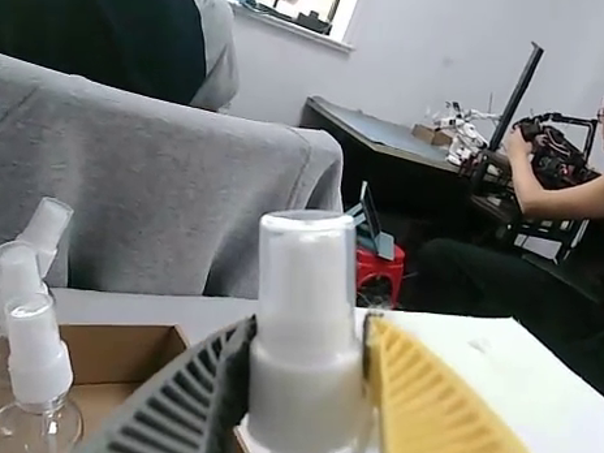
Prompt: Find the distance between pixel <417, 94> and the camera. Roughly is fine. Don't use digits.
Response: nine feet

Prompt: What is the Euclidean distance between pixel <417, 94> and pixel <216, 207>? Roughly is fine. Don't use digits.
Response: eight feet

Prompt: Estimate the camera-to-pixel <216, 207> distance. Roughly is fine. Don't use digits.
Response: two feet

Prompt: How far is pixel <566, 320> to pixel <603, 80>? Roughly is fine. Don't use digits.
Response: six feet

